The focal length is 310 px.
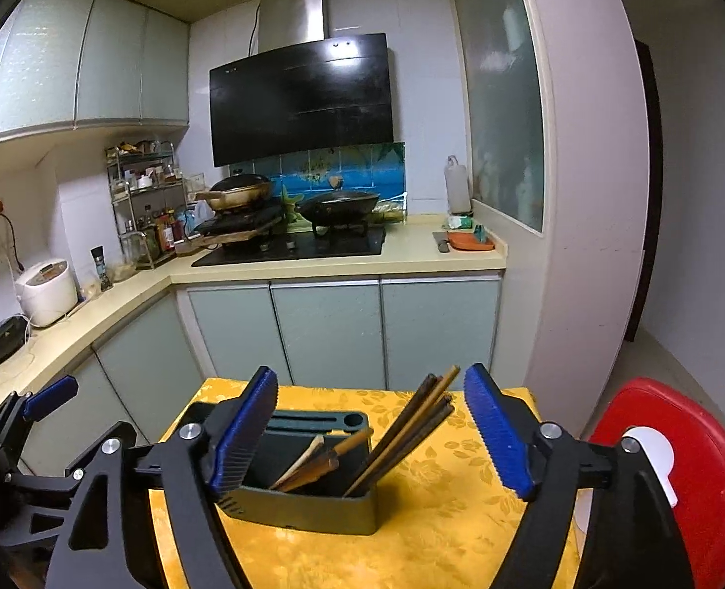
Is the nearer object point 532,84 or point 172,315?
point 532,84

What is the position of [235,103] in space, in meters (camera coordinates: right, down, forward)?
(-0.584, -0.869, 1.105)

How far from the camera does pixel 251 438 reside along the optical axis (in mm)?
89

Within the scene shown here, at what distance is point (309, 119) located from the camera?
3.697 feet

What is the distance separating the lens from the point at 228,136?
1175mm

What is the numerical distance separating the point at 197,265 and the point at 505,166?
3.738 ft

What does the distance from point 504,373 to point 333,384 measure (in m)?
0.62

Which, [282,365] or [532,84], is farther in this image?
[282,365]

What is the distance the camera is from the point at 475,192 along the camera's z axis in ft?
3.97

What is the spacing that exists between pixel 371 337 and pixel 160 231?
1113 mm

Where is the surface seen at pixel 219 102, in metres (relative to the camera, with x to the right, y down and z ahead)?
(-0.675, -0.895, 1.103)

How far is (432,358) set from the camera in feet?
3.36

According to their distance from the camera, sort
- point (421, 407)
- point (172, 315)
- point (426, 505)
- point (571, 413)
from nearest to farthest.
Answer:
1. point (421, 407)
2. point (426, 505)
3. point (571, 413)
4. point (172, 315)

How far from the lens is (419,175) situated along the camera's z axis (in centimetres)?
130.0

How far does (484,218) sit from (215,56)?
1591 mm

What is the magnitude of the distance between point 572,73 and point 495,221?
1.928 feet

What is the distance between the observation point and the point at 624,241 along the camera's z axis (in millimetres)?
519

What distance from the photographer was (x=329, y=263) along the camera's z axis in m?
0.93

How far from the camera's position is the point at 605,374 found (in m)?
0.67

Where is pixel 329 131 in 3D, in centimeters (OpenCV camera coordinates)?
(-14.2, -68.2, 114.5)

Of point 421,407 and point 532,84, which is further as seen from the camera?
point 532,84

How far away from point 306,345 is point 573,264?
86.8 cm

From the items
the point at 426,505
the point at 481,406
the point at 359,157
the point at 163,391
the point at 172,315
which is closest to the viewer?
the point at 481,406
